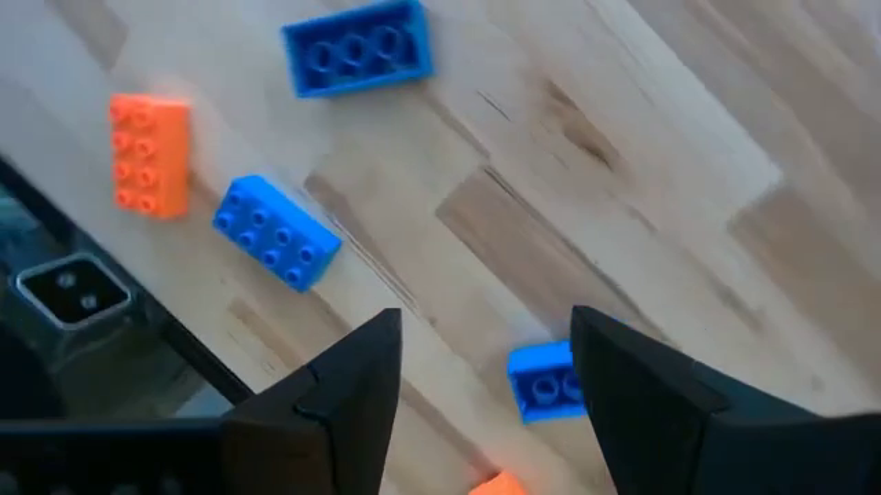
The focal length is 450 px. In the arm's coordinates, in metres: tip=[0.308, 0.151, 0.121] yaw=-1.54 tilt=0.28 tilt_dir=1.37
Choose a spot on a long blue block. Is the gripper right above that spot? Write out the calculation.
Long blue block: at (543, 377)
Where the gripper would land: (539, 214)
Offset right in the picture: about 0.009 m
Offset up in the picture: about -0.081 m
Picture right, in the arm's axes = (cos(yaw), sin(yaw)) = (cos(-1.54), sin(-1.54)) = (0.031, -1.000)
Picture up, in the arm's axes = (-sin(yaw), cos(yaw)) = (1.000, 0.031)
Move = offset right * picture right + offset up * picture up = 0.009 * (0.031, -1.000) + (-0.081) * (1.000, 0.031) = (-0.081, -0.012) m
New position = tip + move = (0.308, 0.151) + (-0.081, -0.012) = (0.227, 0.139) m
Length of the move = sqrt((-0.081)^2 + (-0.012)^2) = 0.082 m
Lined up (within 0.02 m)? 0.082 >= 0.02, so no
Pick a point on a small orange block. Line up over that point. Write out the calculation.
Small orange block: at (147, 118)
Where the gripper would land: (539, 214)
Offset right in the picture: about -0.204 m
Offset up in the picture: about 0.046 m
Picture right, in the arm's axes = (cos(yaw), sin(yaw)) = (cos(-1.54), sin(-1.54)) = (0.031, -1.000)
Picture up, in the arm's axes = (-sin(yaw), cos(yaw)) = (1.000, 0.031)
Move = offset right * picture right + offset up * picture up = -0.204 * (0.031, -1.000) + 0.046 * (1.000, 0.031) = (0.040, 0.205) m
New position = tip + move = (0.308, 0.151) + (0.040, 0.205) = (0.348, 0.356) m
Length of the move = sqrt(0.040^2 + 0.205^2) = 0.209 m
Lined up before the move (within 0.02 m)? 0.209 >= 0.02, so no
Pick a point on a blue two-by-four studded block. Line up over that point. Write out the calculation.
Blue two-by-four studded block: at (262, 220)
Where the gripper would land: (539, 214)
Offset right in the picture: about -0.143 m
Offset up in the picture: about -0.007 m
Picture right, in the arm's axes = (cos(yaw), sin(yaw)) = (cos(-1.54), sin(-1.54)) = (0.031, -1.000)
Picture up, in the arm's axes = (-sin(yaw), cos(yaw)) = (1.000, 0.031)
Move = offset right * picture right + offset up * picture up = -0.143 * (0.031, -1.000) + (-0.007) * (1.000, 0.031) = (-0.011, 0.143) m
New position = tip + move = (0.308, 0.151) + (-0.011, 0.143) = (0.297, 0.294) m
Length of the move = sqrt((-0.011)^2 + 0.143^2) = 0.143 m
Lined up before the move (within 0.02 m)? 0.143 >= 0.02, so no
